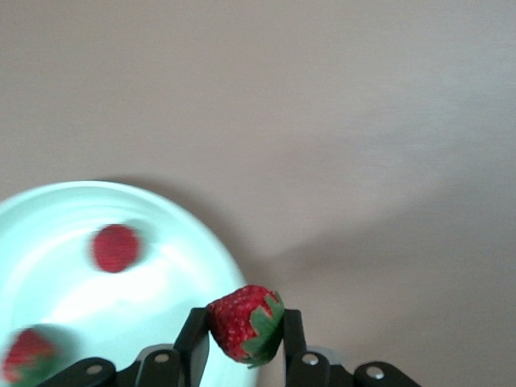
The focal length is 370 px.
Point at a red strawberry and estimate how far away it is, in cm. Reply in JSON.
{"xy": [244, 319], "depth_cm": 14.2}
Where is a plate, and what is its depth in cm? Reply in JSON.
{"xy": [29, 272], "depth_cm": 23.9}
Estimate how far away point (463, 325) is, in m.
0.242
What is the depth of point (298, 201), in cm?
24.5
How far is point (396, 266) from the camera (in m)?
0.243
